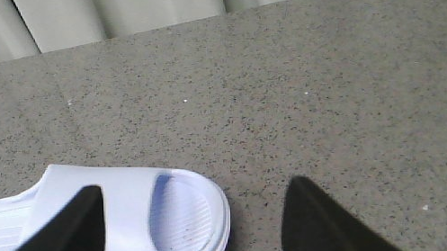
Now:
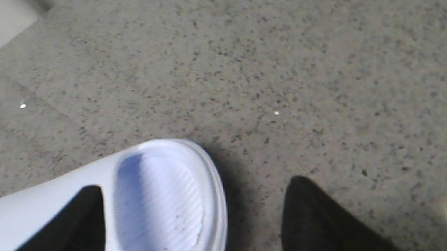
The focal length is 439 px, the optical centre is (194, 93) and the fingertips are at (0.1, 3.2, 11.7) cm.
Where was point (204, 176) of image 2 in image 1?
[219, 209]
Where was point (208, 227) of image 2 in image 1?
[213, 242]
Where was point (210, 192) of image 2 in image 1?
[221, 220]
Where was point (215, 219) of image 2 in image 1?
[220, 238]
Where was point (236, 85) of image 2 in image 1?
[253, 157]
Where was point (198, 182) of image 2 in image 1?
[212, 210]
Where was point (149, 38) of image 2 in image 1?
[194, 94]
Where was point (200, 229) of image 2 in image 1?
[206, 241]
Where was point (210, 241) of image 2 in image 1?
out of view
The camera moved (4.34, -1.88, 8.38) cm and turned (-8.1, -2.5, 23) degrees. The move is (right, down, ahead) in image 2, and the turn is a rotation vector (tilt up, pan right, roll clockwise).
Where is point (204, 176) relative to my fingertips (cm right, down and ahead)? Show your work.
Match in image 1: (219, 209)
Lens distortion: small
With the camera's turn undone = (219, 209) rotated by (8.1, 2.5, -23) degrees = (267, 124)
Parallax in x = 267 - 204 = 63 px
Pixels from centre = 267 - 194 = 73 px
Depth = (focal length · move right - pixels from centre · move ahead) / parallax = (439 · 4.34 - 73 · 8.38) / 63 = (1905.26 - 611.74) / 63 = 1293.52 / 63 = 20.5 cm
Right of the camera = (x - centre x) · depth / focal length = (204 - 194) · 20.5 / 439 = 0.5 cm
Down from the camera = (y - centre y) · depth / focal length = (176 - 93) · 20.5 / 439 = 3.9 cm
From the fingertips = (right, down, depth) - fingertips = (0.5, 3.9, 20.5) - (0.1, 3.2, 11.7) = (0.4, 0.7, 8.8) cm
Between the fingers? no
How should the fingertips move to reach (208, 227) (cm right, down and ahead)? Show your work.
Match in image 1: (213, 242)
Lens distortion: small
With the camera's turn undone = (213, 242) rotated by (8.1, 2.5, -23) degrees = (274, 156)
Parallax in y = 156 - 227 = -71 px
Pixels from centre = 156 - 93 = 63 px
Depth = (focal length · move down - pixels from centre · move ahead) / parallax = (439 · (-1.88) - 63 · 8.38) / (-71) = (-825.32 - 527.94) / (-71) = -1353.26 / (-71) = 19.1 cm
Right of the camera = (x - centre x) · depth / focal length = (208 - 194) · 19.1 / 439 = 0.6 cm
Down from the camera = (y - centre y) · depth / focal length = (227 - 93) · 19.1 / 439 = 5.8 cm
From the fingertips = (right, down, depth) - fingertips = (0.6, 5.8, 19.1) - (0.1, 3.2, 11.7) = (0.5, 2.6, 7.4) cm
Between the fingers? no
